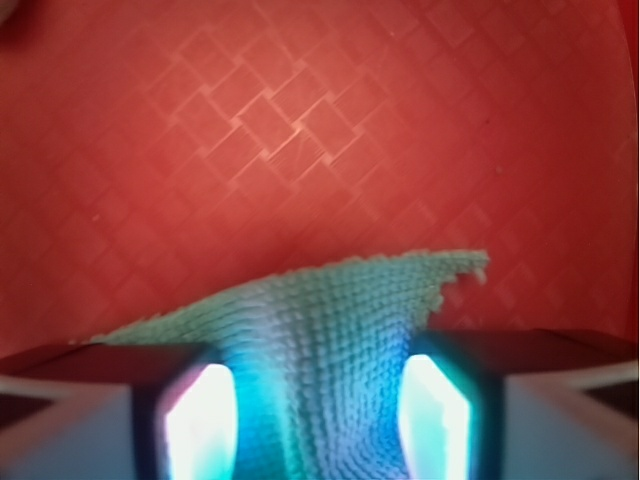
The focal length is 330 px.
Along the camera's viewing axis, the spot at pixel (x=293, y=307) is 6 cm out.
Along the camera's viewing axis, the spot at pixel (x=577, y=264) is 7 cm out.
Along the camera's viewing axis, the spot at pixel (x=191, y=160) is 7 cm out.
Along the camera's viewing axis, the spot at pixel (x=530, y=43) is 7 cm out.
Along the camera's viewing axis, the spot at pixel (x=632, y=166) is 7 cm out.
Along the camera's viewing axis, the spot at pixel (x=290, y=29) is 6 cm out.
